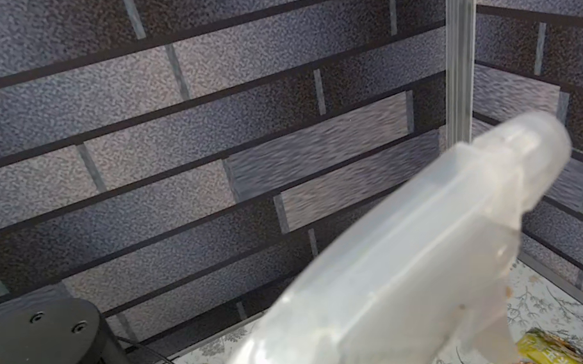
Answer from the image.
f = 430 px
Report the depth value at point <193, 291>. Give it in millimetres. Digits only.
767

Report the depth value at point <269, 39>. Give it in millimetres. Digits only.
663

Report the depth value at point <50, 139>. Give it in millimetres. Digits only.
603

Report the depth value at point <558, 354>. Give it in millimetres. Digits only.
527

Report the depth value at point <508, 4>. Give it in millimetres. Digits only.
679

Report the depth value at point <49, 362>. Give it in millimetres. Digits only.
180

